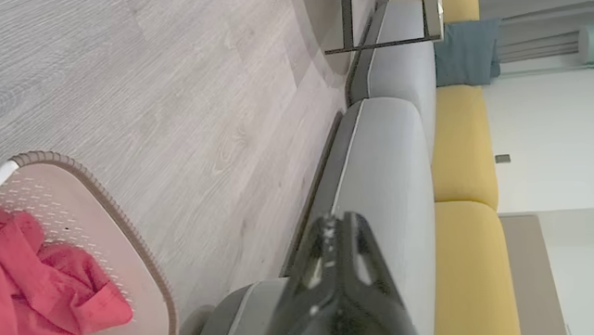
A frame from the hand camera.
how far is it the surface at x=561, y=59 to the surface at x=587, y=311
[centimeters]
Straight line: 247.2 cm.
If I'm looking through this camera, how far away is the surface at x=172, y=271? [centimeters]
That's 79.5 cm.
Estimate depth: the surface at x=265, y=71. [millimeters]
About 1238 mm from the camera.
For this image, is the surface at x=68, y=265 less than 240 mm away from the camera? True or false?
False
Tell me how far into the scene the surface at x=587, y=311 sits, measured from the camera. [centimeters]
Depth: 221.1 cm.
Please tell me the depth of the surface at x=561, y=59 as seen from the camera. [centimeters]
Roughly 377.8 cm.
